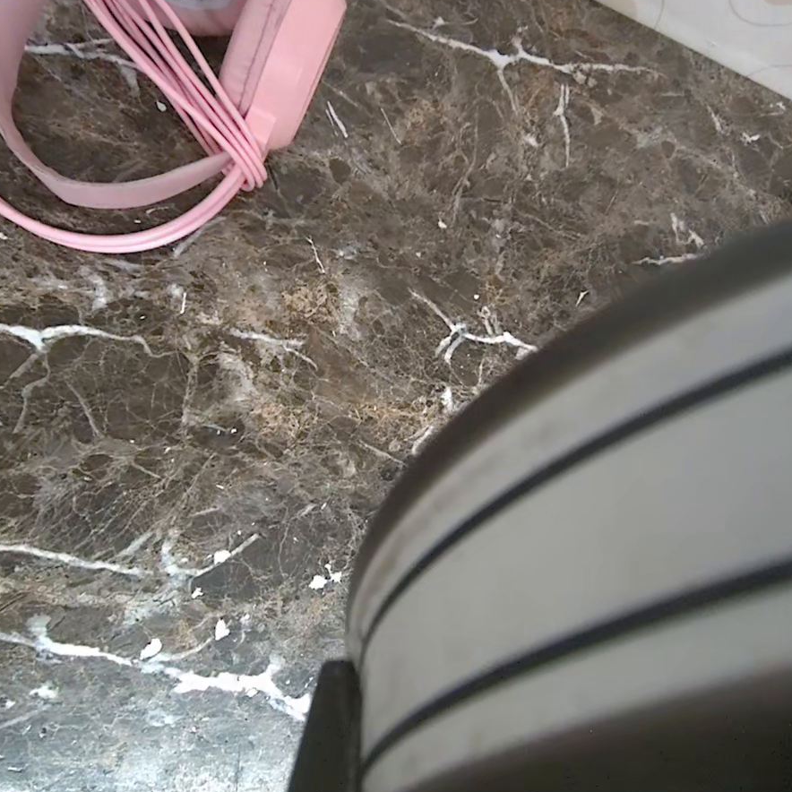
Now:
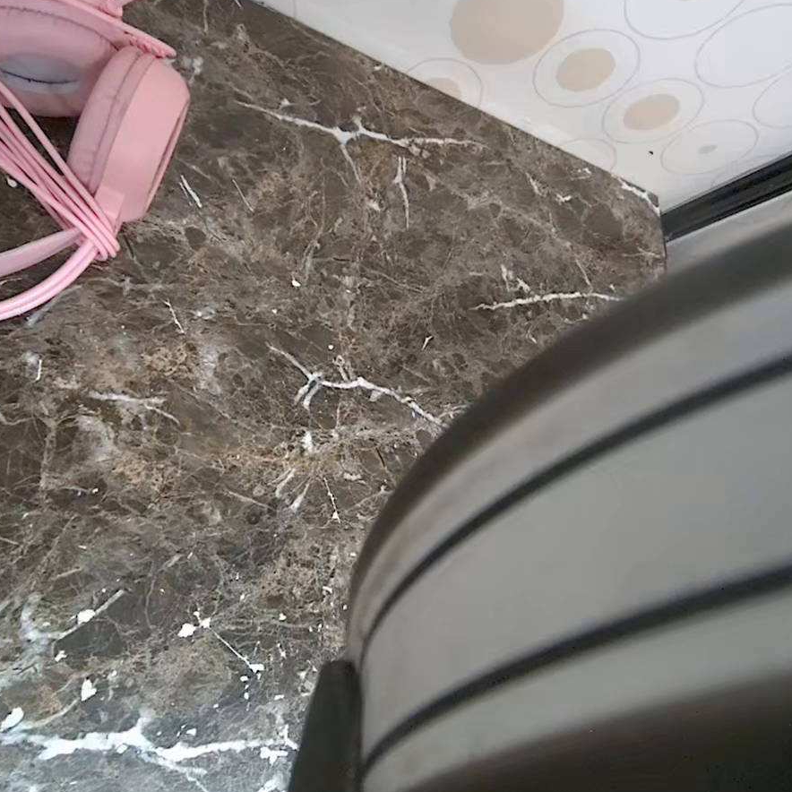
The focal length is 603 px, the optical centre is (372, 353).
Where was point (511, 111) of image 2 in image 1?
[694, 33]
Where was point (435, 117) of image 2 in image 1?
[605, 39]
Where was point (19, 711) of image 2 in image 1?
[157, 643]
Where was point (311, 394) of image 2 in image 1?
[453, 347]
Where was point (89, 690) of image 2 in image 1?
[222, 630]
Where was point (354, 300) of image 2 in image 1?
[504, 246]
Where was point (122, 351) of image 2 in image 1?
[263, 289]
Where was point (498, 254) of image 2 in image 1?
[668, 201]
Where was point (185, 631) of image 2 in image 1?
[316, 583]
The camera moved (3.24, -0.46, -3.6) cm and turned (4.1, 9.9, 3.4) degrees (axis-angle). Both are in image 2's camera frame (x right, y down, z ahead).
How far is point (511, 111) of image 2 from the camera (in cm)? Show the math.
Match in image 1: (694, 33)
Lens distortion: small, but non-square pixels can throw off triangulation
Depth by eye ≈ 68.2 cm
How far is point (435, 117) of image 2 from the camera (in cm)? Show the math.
Match in image 1: (605, 39)
Lens distortion: small, but non-square pixels can throw off triangulation
Depth by eye ≈ 62.7 cm
